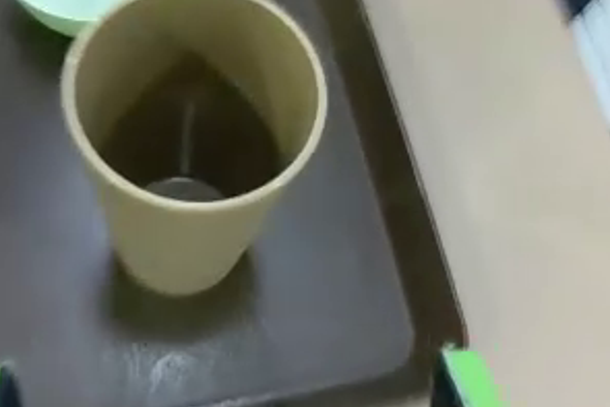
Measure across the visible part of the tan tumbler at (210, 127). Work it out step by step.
Physical size ≈ 8.4 cm
Endpoints: (89, 172), (326, 85)
Apparent size = √((326 − 89)² + (172 − 85)²) = 252 px
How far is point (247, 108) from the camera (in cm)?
31.9
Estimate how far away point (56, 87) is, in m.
0.419
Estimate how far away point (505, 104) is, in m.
0.466
